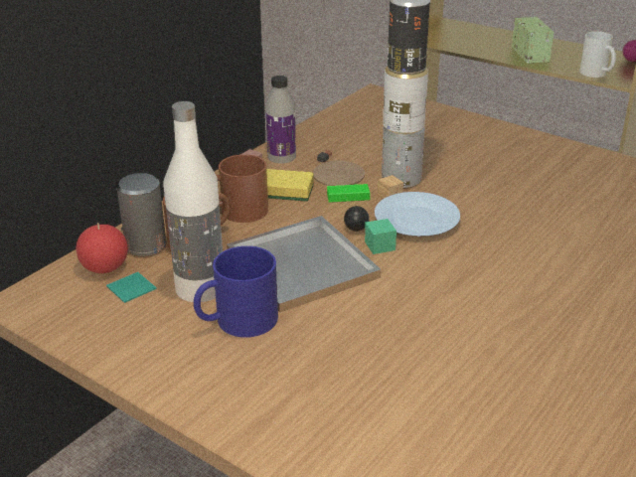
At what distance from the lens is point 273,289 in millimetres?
1242

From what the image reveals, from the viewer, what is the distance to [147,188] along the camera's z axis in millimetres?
1368

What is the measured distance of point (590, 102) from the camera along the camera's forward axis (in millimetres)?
3720

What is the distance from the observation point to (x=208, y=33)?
2019 millimetres

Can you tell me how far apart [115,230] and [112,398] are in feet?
0.999

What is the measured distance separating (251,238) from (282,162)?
0.960 ft

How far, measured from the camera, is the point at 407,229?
4.878ft

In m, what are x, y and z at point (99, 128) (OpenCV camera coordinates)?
(-0.455, -0.229, 1.848)

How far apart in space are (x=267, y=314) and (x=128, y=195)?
30.2 cm

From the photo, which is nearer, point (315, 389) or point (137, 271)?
point (315, 389)

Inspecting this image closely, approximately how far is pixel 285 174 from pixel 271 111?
129 millimetres

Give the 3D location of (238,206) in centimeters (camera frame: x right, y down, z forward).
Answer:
(-13.5, -5.5, 149.7)

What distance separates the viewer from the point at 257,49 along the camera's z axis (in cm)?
218.1

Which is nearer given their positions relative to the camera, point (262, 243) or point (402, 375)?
point (402, 375)

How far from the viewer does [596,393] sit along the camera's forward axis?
115.4 centimetres

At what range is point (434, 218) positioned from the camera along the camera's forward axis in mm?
1516

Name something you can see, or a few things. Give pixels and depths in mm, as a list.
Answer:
- mug (244,189): 1479 mm
- block (390,187): 1551 mm

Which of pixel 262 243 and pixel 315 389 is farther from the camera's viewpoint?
pixel 262 243
